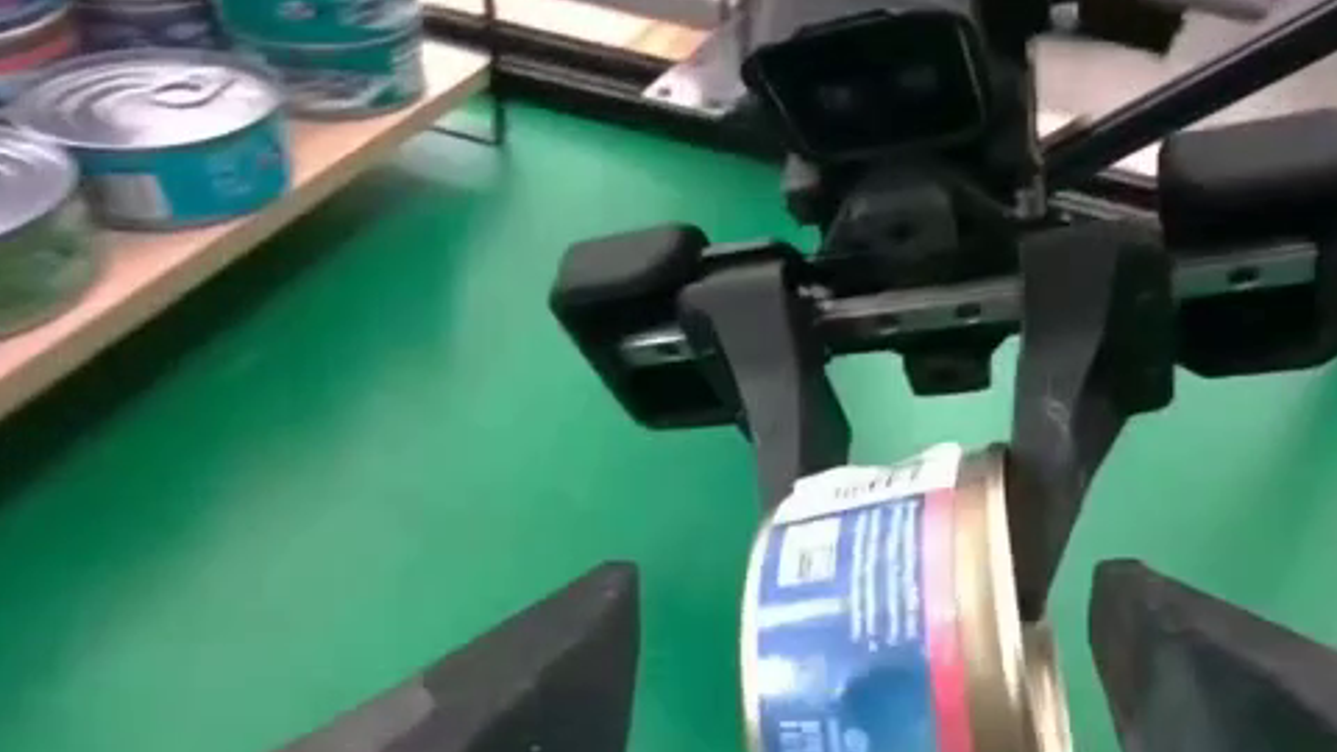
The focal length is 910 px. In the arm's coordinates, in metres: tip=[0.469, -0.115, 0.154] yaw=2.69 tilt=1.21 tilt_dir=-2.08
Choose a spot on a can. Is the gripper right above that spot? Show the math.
Can: pixel (906, 697)
Where the gripper would land: (819, 745)
Error right in the image ~ 0.012 m
Error up in the image ~ 0.003 m
Image right, in the arm's axes = (cos(yaw), sin(yaw)) = (cos(2.69), sin(2.69)) = (-0.900, 0.436)
Image up, in the arm's axes = (-sin(yaw), cos(yaw)) = (-0.436, -0.900)
Move = error right * image right + error up * image up = 0.012 * (-0.900, 0.436) + 0.003 * (-0.436, -0.900) = (-0.012, 0.003) m
Goal = tip + move = (0.469, -0.115) + (-0.012, 0.003) = (0.457, -0.112) m
Distance to move = sqrt((-0.012)**2 + 0.003**2) = 0.012 m
Lined up (within 0.02 m)? 0.012 < 0.02, so yes
